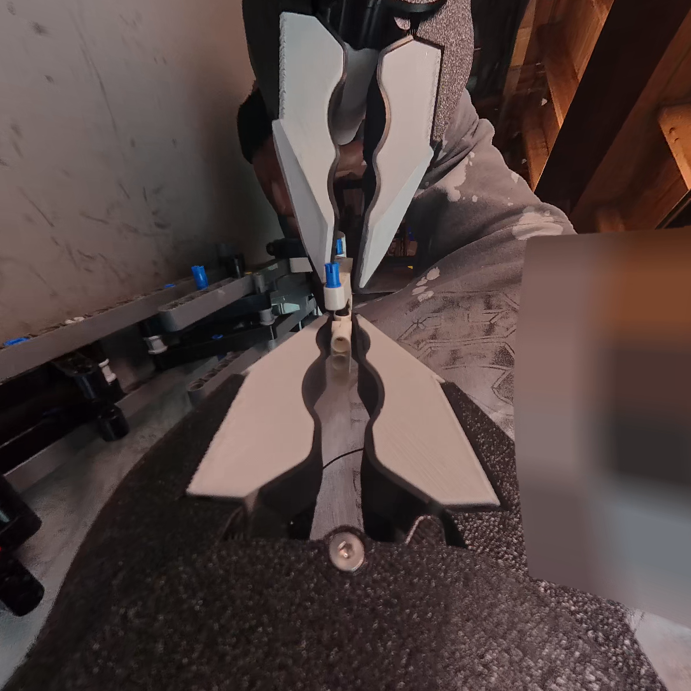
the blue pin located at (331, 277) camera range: 116mm
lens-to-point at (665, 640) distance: 182mm
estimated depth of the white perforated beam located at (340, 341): 125mm
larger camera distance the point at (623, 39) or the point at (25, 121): The point at (623, 39)
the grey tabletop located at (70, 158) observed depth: 109mm
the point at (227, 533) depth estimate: 58mm
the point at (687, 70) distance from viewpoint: 2851mm
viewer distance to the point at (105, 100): 121mm
